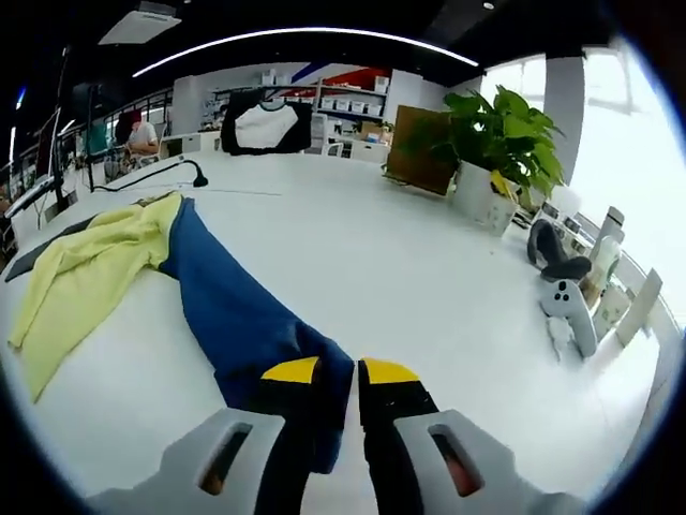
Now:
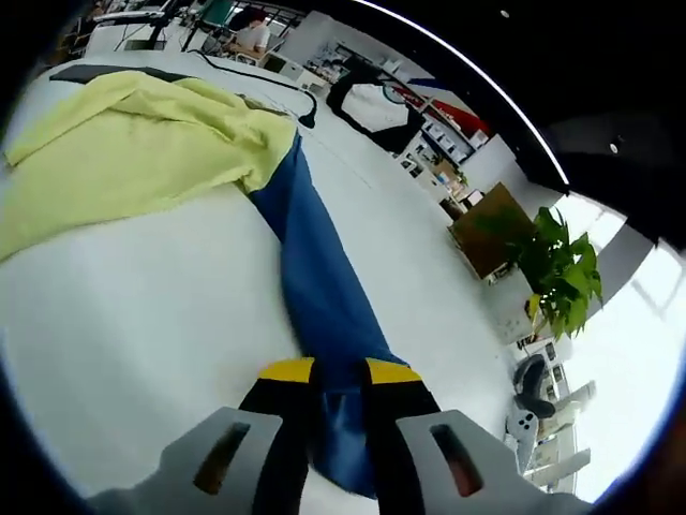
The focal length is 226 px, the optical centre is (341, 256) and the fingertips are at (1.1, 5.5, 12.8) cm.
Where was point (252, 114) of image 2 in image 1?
[144, 211]
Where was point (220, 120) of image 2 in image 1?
[124, 233]
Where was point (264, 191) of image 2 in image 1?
[168, 260]
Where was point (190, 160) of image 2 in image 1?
[114, 273]
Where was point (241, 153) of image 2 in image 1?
[145, 245]
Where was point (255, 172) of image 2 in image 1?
[153, 252]
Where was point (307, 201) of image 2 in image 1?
[195, 247]
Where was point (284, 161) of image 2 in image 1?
[172, 230]
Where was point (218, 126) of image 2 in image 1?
[125, 237]
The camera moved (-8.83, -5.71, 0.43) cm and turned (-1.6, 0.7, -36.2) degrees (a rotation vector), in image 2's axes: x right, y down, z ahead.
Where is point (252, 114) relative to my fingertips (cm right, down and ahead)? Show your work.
Same point in image 1: (144, 211)
Lens distortion: too large to triangulate
Depth by eye ≈ 21.7 cm
Right of the camera ≈ -10.6 cm
Down from the camera ≈ -17.1 cm
Offset = (right, down, depth) - fingertips = (-10.6, -17.1, 21.7) - (1.1, 5.5, 12.8) = (-11.7, -22.6, 8.9) cm
If I closed now, would that point be between the fingertips? no
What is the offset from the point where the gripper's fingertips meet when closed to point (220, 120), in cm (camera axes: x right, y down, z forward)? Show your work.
Same point in image 1: (124, 233)
Lens distortion: too large to triangulate
Depth by eye ≈ 18.5 cm
Right of the camera ≈ -13.0 cm
Down from the camera ≈ -14.6 cm
Offset = (right, down, depth) - fingertips = (-13.0, -14.6, 18.5) - (1.1, 5.5, 12.8) = (-14.1, -20.1, 5.7) cm
If I closed now, would that point be between the fingertips? no
